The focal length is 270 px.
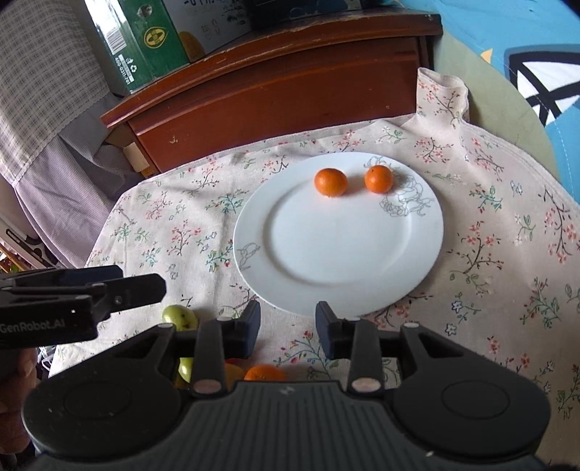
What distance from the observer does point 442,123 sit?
0.897 ft

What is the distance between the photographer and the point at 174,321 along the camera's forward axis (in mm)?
224

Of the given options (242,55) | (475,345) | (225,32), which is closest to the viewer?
(475,345)

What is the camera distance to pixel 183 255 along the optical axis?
11.84 inches

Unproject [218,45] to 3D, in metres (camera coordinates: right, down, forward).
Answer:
(-0.103, -0.303, 0.319)

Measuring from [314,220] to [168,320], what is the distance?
0.17 m

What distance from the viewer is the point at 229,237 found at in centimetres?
29.5

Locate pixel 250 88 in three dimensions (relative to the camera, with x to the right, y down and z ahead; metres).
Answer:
(-0.046, -0.203, 0.307)

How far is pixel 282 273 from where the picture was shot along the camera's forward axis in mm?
238

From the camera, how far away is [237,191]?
34.6 cm

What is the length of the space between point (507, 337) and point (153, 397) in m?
0.22

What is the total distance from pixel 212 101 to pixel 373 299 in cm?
31.4

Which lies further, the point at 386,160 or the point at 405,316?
the point at 386,160

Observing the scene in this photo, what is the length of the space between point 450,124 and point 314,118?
0.18m

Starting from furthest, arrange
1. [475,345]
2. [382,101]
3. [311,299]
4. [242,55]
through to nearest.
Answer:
[382,101] → [242,55] → [311,299] → [475,345]

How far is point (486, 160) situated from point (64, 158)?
734mm

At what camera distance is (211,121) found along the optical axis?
34.7cm

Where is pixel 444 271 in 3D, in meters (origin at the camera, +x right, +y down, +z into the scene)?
(0.129, 0.022, 0.193)

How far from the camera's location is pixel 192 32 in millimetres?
256

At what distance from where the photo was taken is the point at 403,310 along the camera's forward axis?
18.7 centimetres

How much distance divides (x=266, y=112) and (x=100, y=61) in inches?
23.90

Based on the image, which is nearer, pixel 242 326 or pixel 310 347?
pixel 242 326

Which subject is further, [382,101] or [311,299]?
[382,101]
